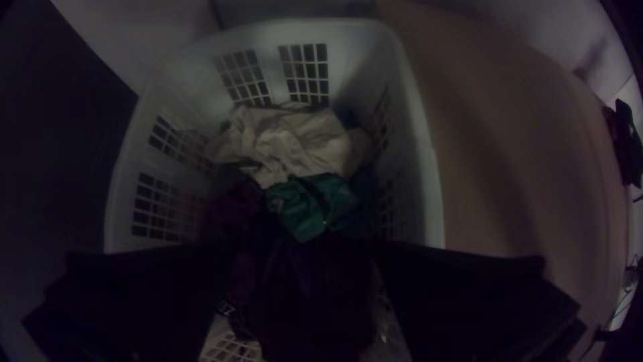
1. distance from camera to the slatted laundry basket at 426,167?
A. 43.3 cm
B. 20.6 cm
B.
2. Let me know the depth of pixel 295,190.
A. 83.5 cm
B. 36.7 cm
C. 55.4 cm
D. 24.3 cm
B.
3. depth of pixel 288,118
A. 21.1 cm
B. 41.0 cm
B.
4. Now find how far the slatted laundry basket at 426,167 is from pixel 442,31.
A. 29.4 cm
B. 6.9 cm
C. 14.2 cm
A.
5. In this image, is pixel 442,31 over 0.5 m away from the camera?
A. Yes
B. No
B.
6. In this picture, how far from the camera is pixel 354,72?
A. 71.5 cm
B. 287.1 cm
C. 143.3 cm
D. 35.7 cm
D.
